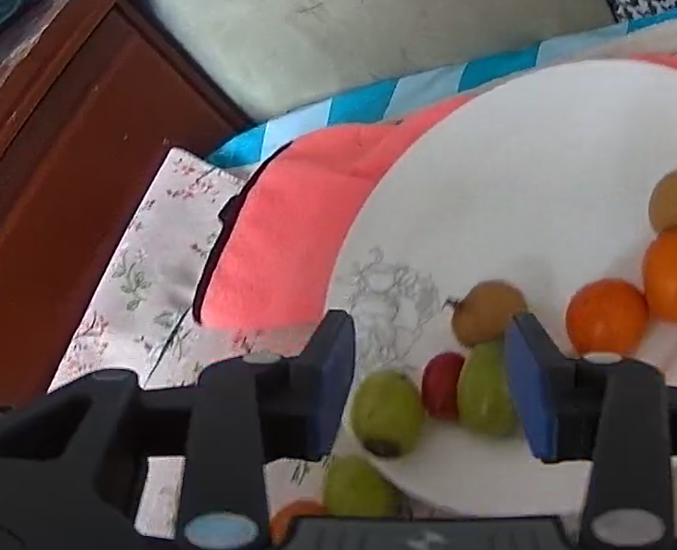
Compare the depth of point (488, 52) and point (647, 479). Which is farther? point (488, 52)
Which is closer to where the photo was taken from, point (510, 121) or point (121, 14)? point (510, 121)
Estimate the extra distance from the camera to point (617, 113) compared with point (662, 429). Answer in centimetres. 20.5 cm
Need depth of point (246, 329) from the camera. Answer in centimetres. 39.4 cm
If you stretched a string from point (246, 329) straight to point (121, 14), how long would it be? Answer in centimetres. 27.3 cm
